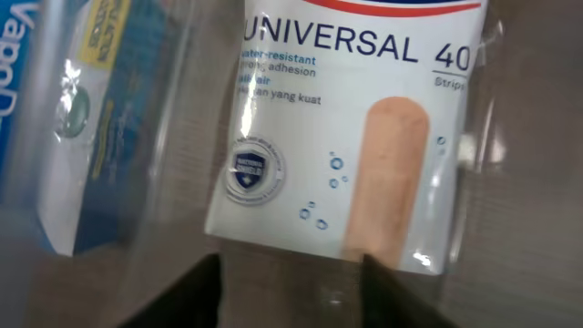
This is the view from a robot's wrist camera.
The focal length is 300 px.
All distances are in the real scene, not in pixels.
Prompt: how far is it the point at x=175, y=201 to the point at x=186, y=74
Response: roughly 2.4 in

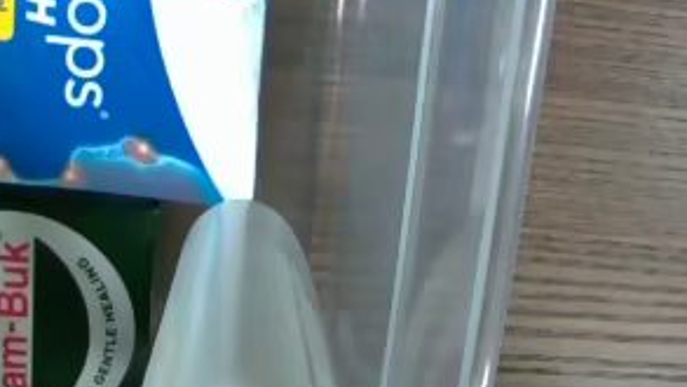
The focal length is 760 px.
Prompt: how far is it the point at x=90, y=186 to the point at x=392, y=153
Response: roughly 3.2 in

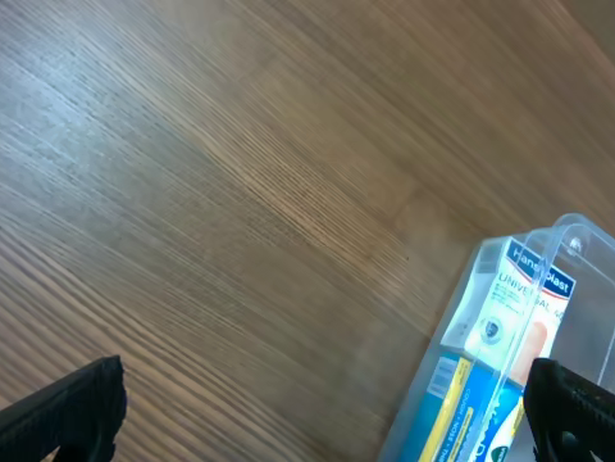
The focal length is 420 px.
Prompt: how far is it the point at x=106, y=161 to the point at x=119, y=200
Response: roughly 1.1 in

